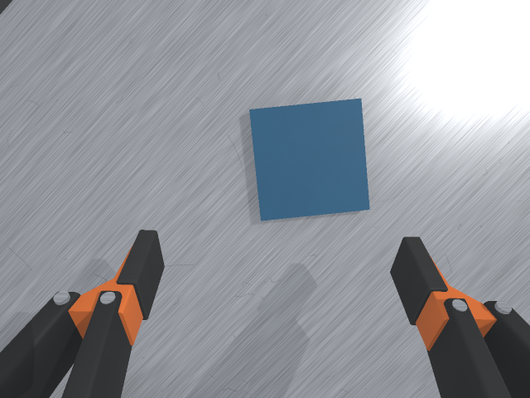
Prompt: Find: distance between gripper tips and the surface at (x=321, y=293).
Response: 6.6 centimetres

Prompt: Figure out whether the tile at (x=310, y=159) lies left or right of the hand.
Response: right

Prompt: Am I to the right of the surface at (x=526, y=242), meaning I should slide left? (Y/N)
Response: N

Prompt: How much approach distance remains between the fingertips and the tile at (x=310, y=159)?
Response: 5.7 centimetres

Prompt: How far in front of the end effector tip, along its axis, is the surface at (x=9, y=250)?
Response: 3.3 centimetres

